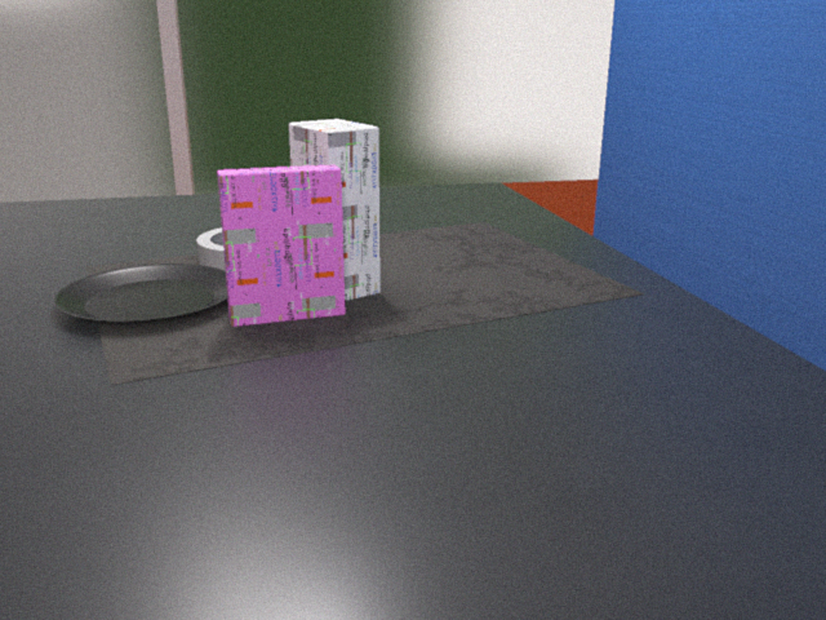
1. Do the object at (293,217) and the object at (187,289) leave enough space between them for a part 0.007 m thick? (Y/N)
Y
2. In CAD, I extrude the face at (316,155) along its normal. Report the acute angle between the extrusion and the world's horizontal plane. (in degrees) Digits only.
0
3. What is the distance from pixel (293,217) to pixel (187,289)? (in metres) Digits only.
0.145
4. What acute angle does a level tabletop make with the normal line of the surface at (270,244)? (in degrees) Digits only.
0
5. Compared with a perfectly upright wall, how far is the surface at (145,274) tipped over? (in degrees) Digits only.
69
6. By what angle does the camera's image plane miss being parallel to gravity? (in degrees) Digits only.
20
